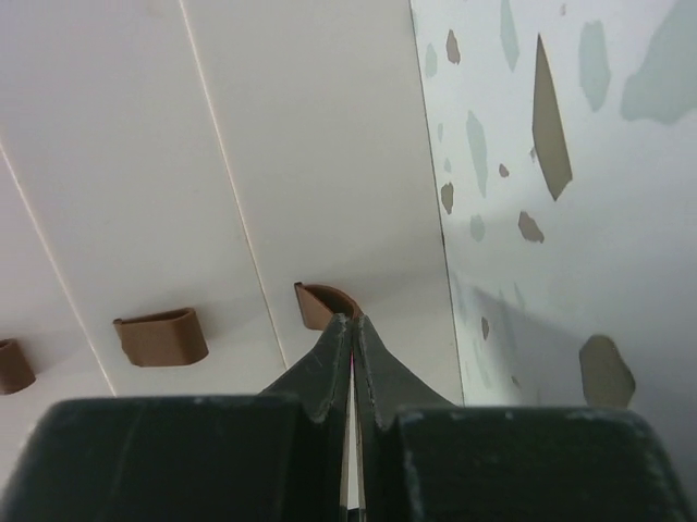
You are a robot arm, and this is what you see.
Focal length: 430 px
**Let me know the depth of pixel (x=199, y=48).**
Around 14.4 cm.

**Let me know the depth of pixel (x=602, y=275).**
Around 6.7 cm.

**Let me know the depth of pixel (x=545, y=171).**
Around 7.9 cm.

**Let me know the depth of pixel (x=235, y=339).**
Around 18.1 cm.

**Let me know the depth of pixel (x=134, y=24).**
Around 14.0 cm.

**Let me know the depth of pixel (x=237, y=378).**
Around 18.7 cm.

